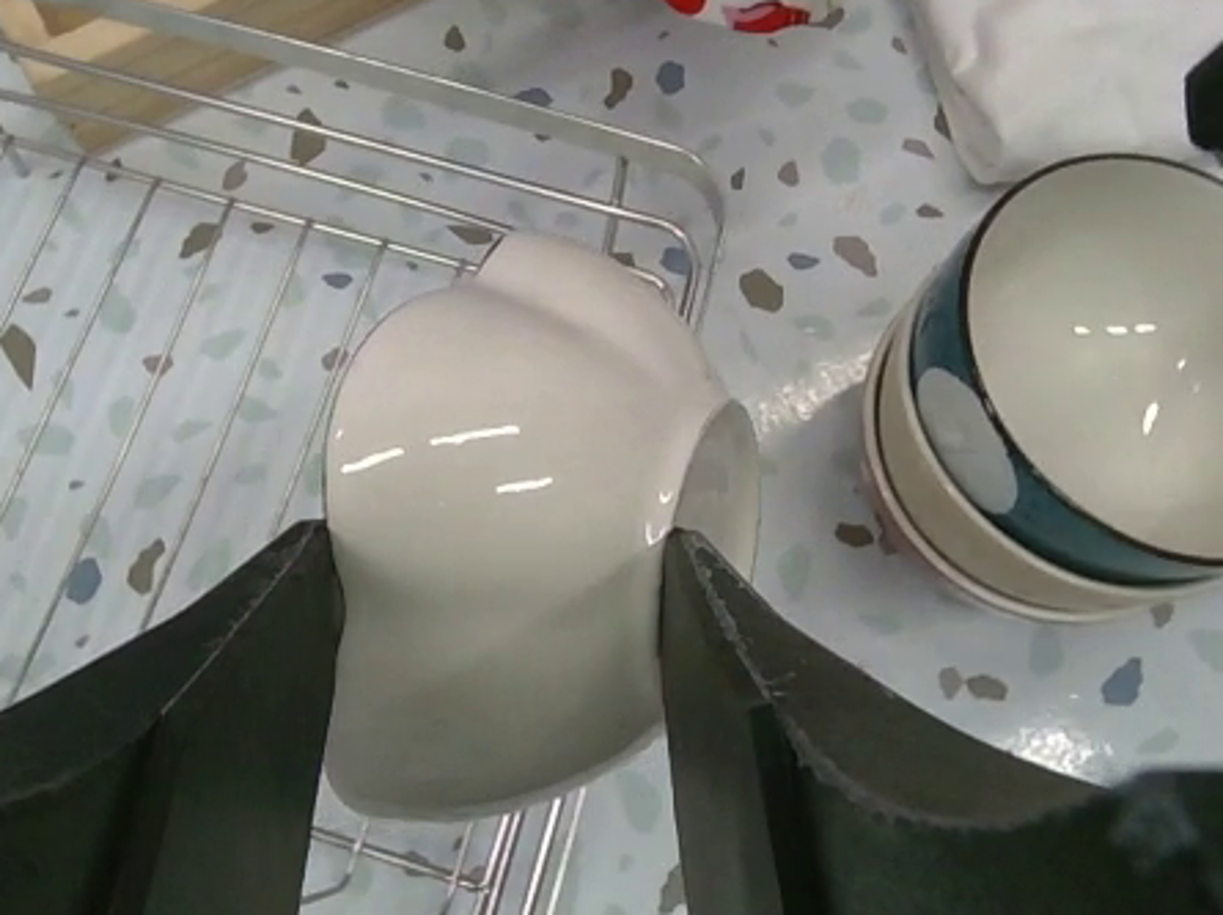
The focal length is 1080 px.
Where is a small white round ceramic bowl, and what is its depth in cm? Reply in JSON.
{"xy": [531, 421], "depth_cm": 14.1}
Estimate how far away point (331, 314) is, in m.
0.404
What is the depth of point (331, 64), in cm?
31.5
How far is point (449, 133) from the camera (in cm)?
42.9
